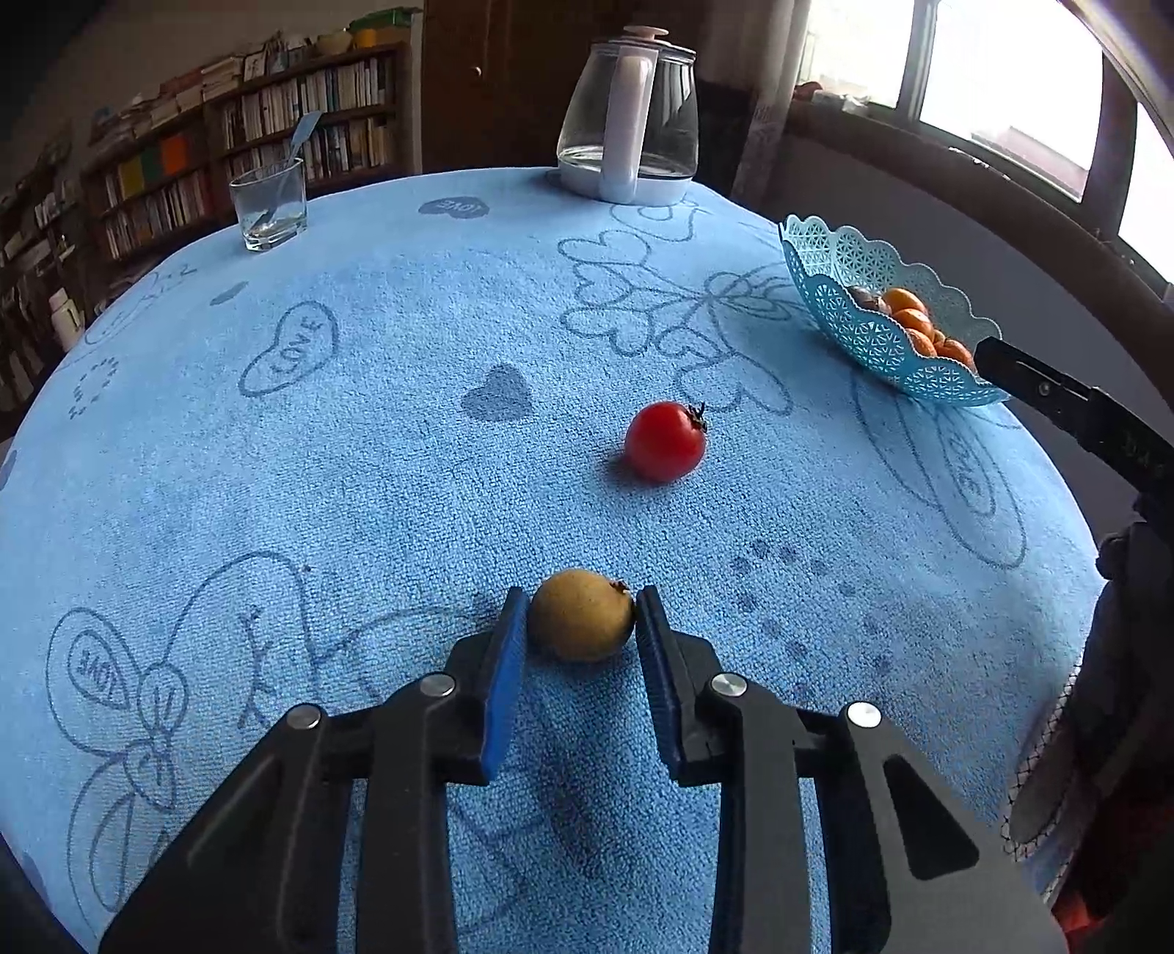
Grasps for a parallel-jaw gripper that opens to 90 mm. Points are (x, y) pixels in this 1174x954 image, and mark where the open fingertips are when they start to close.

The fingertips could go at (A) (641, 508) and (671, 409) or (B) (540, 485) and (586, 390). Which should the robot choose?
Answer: A

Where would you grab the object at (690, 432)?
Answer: [[635, 393], [712, 523]]

